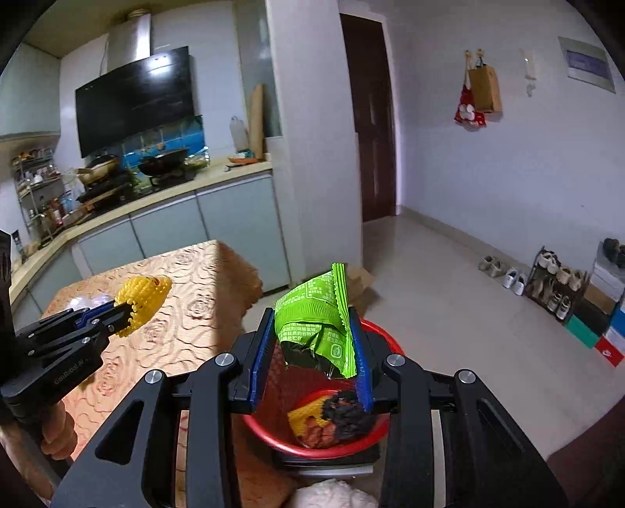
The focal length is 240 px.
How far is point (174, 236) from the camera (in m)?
1.03
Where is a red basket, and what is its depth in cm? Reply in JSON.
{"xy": [293, 387], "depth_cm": 36.7}
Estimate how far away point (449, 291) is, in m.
1.26
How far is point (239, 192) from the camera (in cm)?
109.2
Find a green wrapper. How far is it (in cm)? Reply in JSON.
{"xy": [313, 332], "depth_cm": 9.5}
